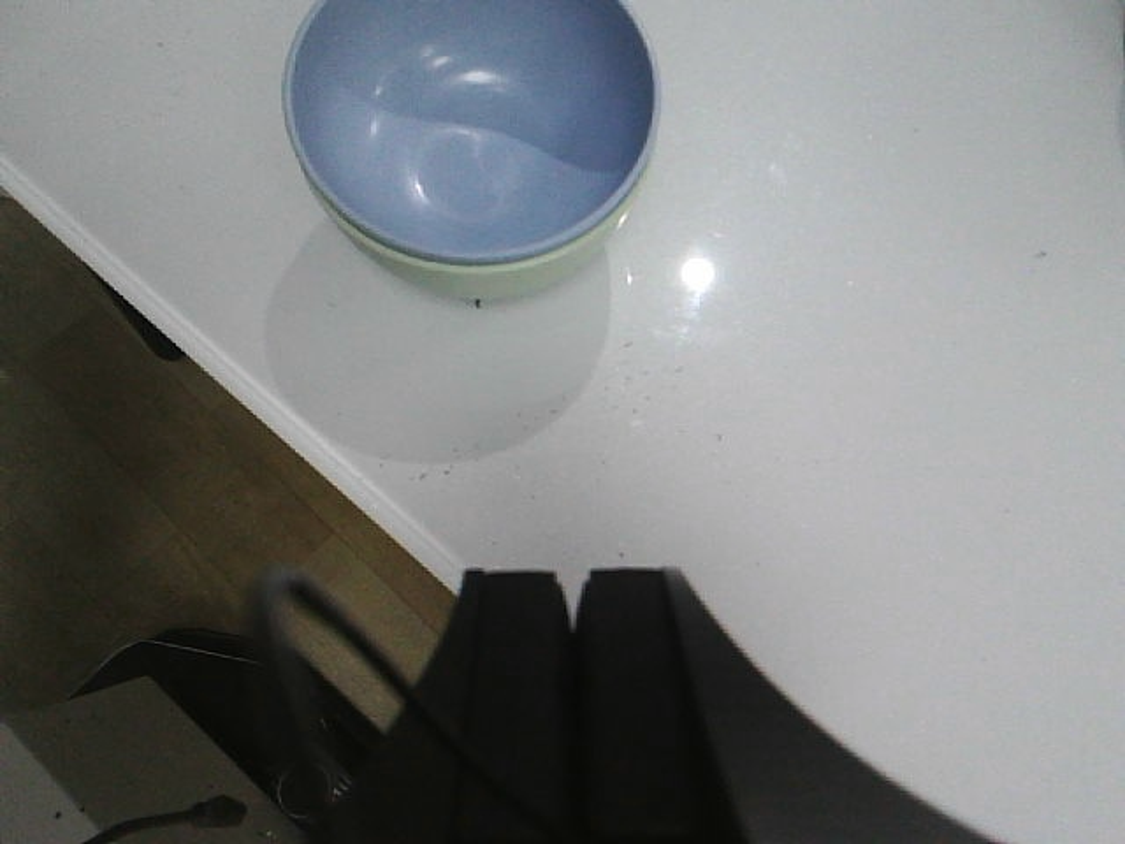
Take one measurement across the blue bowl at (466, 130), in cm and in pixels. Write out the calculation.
Physical span: about 12.7 cm
Edge pixels: (290, 132), (653, 132)
Apparent span = 653 - 290 = 363 px
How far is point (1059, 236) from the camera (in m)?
0.38
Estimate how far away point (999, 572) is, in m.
0.32
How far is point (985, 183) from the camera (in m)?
0.39
